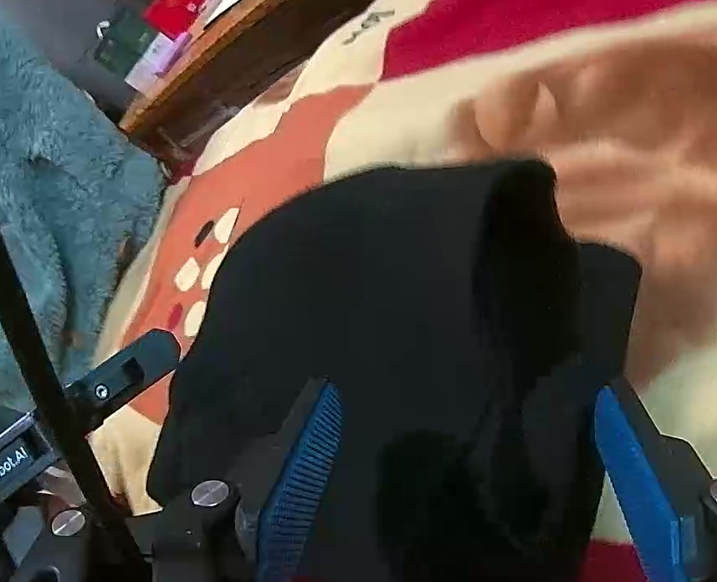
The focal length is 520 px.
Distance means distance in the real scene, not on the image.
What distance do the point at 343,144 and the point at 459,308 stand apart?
0.199 meters

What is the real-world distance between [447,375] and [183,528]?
7.3cm

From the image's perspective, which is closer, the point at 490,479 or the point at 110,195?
the point at 490,479

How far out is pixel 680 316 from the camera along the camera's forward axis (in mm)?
139

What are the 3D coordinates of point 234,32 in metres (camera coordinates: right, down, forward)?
(-0.264, -0.497, 0.909)

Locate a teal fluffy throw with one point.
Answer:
[5,167]

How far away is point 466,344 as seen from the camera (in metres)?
0.120

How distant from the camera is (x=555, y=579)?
107mm

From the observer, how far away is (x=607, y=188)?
0.579 ft

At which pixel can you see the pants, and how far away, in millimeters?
(390, 319), 139 millimeters

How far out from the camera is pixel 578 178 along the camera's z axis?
18.8 cm

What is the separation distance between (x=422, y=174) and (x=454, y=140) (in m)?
0.115

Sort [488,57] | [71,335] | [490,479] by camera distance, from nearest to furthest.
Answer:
[490,479], [488,57], [71,335]

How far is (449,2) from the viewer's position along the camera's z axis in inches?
11.89

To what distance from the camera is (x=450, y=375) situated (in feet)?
0.405

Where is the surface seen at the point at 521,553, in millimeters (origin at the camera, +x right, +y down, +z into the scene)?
(36, 63, 106)

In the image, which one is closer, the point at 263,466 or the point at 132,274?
the point at 263,466

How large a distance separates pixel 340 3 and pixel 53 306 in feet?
2.095

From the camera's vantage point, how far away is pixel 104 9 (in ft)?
7.730
